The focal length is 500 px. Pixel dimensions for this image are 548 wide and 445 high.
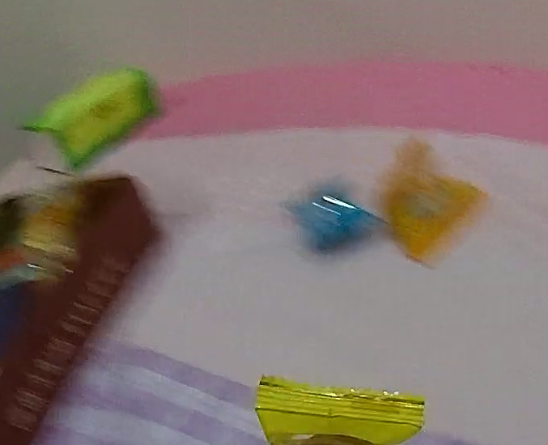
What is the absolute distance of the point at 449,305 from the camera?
0.745ft

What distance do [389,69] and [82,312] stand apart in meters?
0.39

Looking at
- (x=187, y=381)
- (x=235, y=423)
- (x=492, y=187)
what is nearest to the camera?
(x=235, y=423)

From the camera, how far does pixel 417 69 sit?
1.593 feet

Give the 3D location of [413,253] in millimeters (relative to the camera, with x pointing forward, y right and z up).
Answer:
(258, 73, -15)

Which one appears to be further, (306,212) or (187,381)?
(306,212)

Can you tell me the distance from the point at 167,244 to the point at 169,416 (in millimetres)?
142

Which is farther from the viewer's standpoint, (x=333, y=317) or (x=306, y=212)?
(x=306, y=212)

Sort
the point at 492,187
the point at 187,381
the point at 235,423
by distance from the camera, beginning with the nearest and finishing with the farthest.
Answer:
the point at 235,423
the point at 187,381
the point at 492,187

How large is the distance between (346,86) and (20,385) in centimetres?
39.3

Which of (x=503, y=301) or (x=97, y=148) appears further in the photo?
(x=97, y=148)

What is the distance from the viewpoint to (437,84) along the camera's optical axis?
44.6 cm

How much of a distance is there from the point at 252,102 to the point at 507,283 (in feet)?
1.16

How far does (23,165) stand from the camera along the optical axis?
23.89 inches

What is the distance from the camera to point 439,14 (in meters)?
0.45

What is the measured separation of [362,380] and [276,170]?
8.14 inches

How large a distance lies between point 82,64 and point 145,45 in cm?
12.8

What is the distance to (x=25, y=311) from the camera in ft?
0.75

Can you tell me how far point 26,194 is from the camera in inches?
14.91

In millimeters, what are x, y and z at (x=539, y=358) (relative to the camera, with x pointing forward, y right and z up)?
(189, 115, -55)

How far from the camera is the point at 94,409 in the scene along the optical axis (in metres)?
0.23

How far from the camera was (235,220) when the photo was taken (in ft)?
1.10

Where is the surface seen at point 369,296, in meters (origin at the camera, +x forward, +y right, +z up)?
(0.245, 0.048, -0.037)
